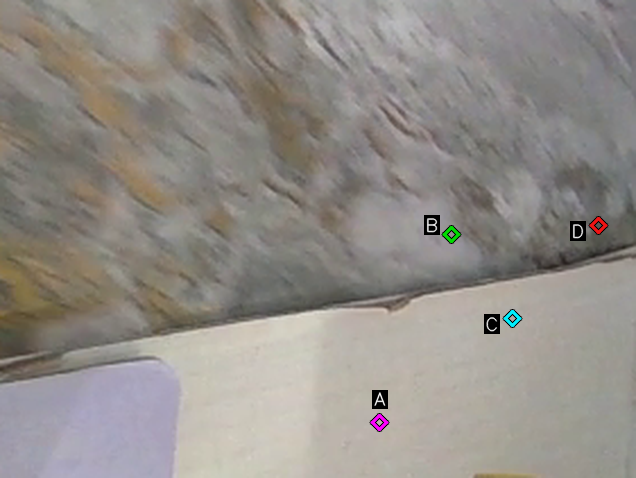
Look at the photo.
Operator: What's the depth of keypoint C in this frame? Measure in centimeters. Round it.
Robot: 17
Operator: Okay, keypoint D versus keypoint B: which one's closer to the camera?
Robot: keypoint B
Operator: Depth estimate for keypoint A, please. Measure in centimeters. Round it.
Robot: 15
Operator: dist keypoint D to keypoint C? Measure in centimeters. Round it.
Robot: 4
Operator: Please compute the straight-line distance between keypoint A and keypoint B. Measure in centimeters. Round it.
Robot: 3
